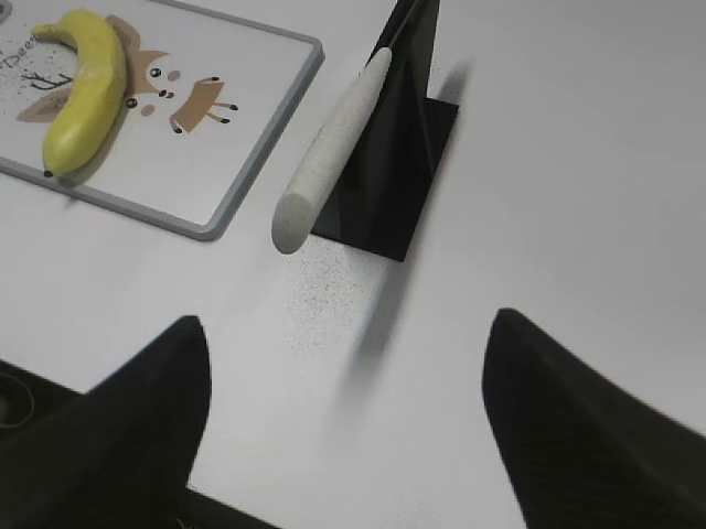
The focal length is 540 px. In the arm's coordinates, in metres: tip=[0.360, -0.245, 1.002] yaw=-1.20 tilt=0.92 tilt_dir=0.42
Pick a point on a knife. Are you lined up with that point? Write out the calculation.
Knife: at (332, 149)
Spot straight below the gripper: (372, 469)
Error right in the picture ~ -0.011 m
Error up in the picture ~ 0.127 m
Picture right, in the arm's axes = (cos(yaw), sin(yaw)) = (cos(-1.20), sin(-1.20)) = (0.362, -0.932)
Picture up, in the arm's axes = (-sin(yaw), cos(yaw)) = (0.932, 0.362)
Move = error right * picture right + error up * picture up = -0.011 * (0.362, -0.932) + 0.127 * (0.932, 0.362) = (0.114, 0.056) m
New position = tip + move = (0.360, -0.245) + (0.114, 0.056) = (0.474, -0.189) m
Length of the move = sqrt(0.114**2 + 0.056**2) = 0.127 m
Lined up (within 0.02 m)? 0.127 >= 0.02, so no
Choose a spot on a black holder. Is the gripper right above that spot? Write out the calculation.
Black holder: at (403, 165)
Spot straight below the gripper: (372, 469)
Error right in the picture ~ 0.032 m
Error up in the picture ~ 0.215 m
Picture right, in the arm's axes = (cos(yaw), sin(yaw)) = (cos(-1.20), sin(-1.20)) = (0.362, -0.932)
Picture up, in the arm's axes = (-sin(yaw), cos(yaw)) = (0.932, 0.362)
Move = error right * picture right + error up * picture up = 0.032 * (0.362, -0.932) + 0.215 * (0.932, 0.362) = (0.212, 0.048) m
New position = tip + move = (0.360, -0.245) + (0.212, 0.048) = (0.572, -0.197) m
Length of the move = sqrt(0.212**2 + 0.048**2) = 0.217 m
Lined up (within 0.02 m)? 0.217 >= 0.02, so no
